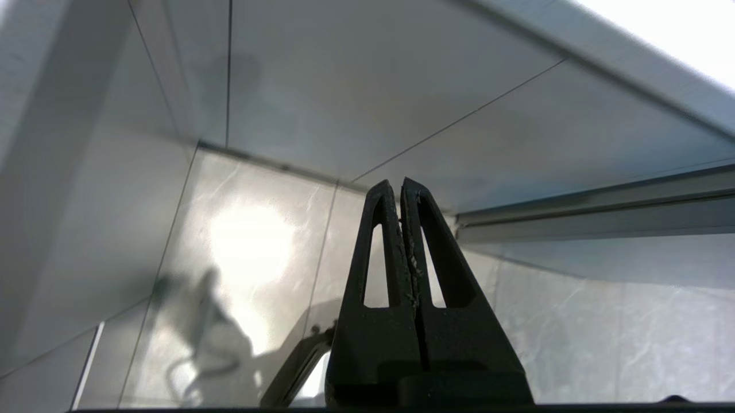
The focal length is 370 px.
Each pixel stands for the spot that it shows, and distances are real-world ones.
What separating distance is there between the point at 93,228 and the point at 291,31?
30.1cm

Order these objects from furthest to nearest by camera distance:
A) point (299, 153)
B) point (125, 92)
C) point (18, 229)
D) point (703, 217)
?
point (299, 153)
point (703, 217)
point (125, 92)
point (18, 229)

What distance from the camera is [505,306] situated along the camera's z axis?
1206mm

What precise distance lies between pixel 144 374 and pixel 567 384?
1.296 metres

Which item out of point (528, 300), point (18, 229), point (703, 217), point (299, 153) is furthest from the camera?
point (528, 300)

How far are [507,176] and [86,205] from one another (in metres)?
0.663

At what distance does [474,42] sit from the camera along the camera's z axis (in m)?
0.370

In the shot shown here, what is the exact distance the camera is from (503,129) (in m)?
0.543

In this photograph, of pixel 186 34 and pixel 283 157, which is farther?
pixel 283 157

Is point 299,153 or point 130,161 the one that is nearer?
point 130,161

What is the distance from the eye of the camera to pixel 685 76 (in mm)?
330

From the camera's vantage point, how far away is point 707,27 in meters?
0.337

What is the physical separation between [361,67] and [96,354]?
1.802 ft

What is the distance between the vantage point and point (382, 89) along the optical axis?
1.597 ft

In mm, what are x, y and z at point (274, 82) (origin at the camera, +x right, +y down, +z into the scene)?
(-126, -175, 511)

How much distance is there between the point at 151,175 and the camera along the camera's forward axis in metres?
0.570

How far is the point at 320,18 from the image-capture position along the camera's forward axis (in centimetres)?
37.2

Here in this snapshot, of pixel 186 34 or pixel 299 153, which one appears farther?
pixel 299 153

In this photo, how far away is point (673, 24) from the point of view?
0.323m

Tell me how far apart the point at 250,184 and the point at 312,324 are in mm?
420

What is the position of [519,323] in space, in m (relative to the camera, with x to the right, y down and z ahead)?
(0.504, 0.375, 1.217)

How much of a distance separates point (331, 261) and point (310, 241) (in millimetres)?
81

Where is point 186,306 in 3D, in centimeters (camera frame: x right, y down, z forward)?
(-45.1, 24.3, 92.9)
